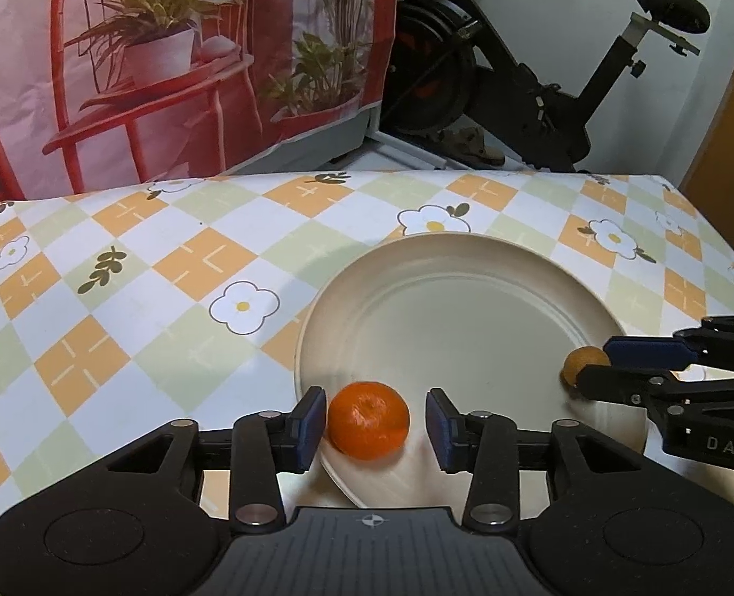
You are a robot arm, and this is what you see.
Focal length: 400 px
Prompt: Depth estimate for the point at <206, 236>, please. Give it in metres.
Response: 0.278 metres.

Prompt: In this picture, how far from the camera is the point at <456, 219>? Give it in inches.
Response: 12.4 inches.

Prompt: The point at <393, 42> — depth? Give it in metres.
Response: 1.015 metres.

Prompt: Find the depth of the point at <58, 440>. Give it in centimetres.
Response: 16.4 centimetres.

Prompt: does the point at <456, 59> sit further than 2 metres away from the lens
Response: No.

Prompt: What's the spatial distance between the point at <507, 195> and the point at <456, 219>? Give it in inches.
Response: 3.0 inches.

